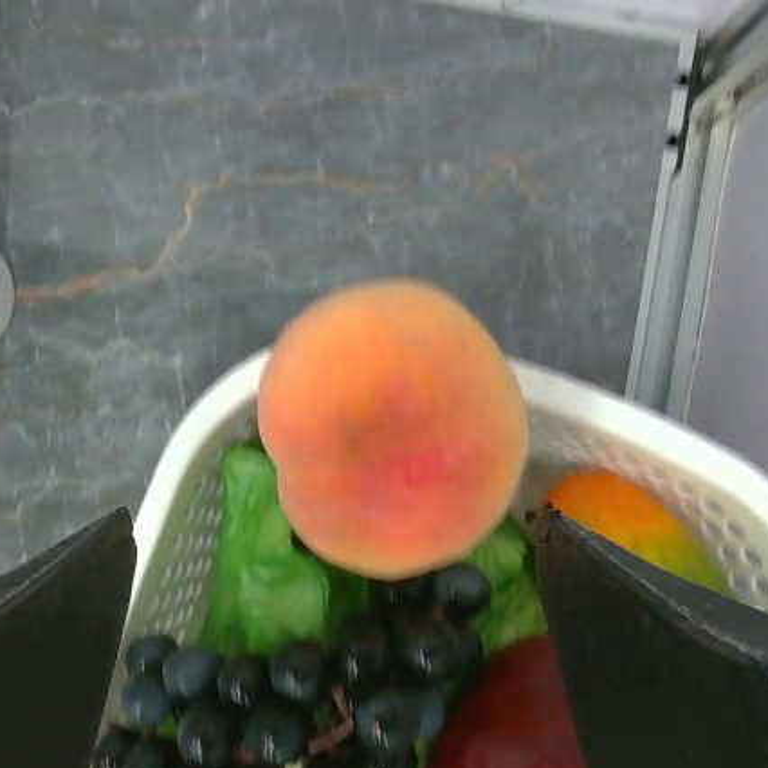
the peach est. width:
67 millimetres.
